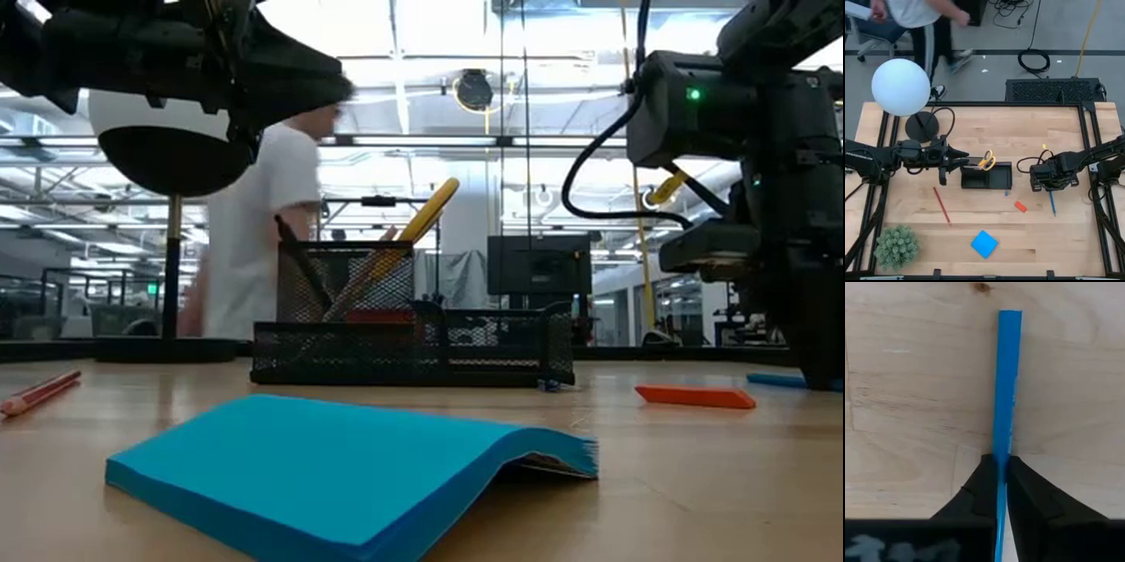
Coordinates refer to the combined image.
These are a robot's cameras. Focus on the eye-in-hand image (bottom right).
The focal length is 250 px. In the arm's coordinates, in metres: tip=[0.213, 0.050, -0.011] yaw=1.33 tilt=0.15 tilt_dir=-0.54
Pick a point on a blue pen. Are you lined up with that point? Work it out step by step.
Blue pen: pixel (1005, 383)
Where the gripper would land: (1000, 464)
Gap right in the image: about 0.000 m
Gap up in the image: about 0.037 m
Image right, in the arm's axes = (cos(yaw), sin(yaw)) = (cos(1.33), sin(1.33)) = (0.238, 0.971)
Image up, in the arm's axes = (-sin(yaw), cos(yaw)) = (-0.971, 0.238)
Move = gap right * image right + gap up * image up = 0.000 * (0.238, 0.971) + 0.037 * (-0.971, 0.238) = (-0.036, 0.009) m
Goal = tip + move = (0.213, 0.050) + (-0.036, 0.009) = (0.177, 0.059) m
Length of the move = sqrt((-0.036)^2 + 0.009^2) = 0.037 m
Lined up (within 0.02 m)? 0.037 >= 0.02, so no
